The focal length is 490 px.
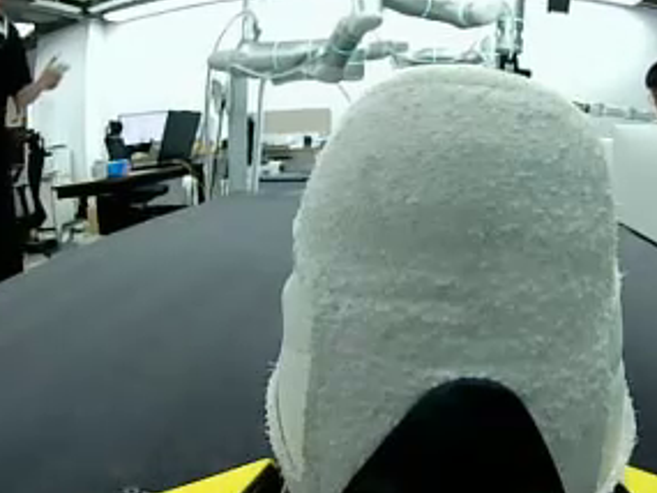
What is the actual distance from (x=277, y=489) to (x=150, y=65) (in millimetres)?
5816

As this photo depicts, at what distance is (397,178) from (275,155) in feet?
14.809

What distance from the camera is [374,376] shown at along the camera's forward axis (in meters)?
0.080

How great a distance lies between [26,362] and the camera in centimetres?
24.0

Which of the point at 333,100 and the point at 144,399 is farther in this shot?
the point at 333,100

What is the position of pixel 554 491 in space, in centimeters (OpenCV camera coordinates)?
(3.5, 3.9, 6.4)

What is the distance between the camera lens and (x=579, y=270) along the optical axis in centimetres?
7.7

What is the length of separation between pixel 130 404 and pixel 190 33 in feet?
18.213

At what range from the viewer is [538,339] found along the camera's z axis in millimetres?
75

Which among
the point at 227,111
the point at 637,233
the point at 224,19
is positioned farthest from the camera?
the point at 224,19

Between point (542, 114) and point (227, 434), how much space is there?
0.158 meters

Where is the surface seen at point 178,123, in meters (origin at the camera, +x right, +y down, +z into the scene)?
(-0.726, -0.583, 2.181)

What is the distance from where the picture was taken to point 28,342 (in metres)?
0.268

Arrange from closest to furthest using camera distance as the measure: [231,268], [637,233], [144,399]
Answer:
1. [144,399]
2. [231,268]
3. [637,233]

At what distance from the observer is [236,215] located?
0.693 m

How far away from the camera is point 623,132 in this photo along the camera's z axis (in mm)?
569

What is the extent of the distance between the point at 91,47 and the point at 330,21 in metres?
3.008

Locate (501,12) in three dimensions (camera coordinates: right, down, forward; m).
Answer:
(0.539, -0.809, 1.432)

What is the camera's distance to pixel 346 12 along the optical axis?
1.419 meters

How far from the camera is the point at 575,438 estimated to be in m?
0.074

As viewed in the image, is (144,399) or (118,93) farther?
(118,93)

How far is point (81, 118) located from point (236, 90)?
4247mm

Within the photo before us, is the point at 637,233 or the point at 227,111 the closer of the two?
the point at 637,233
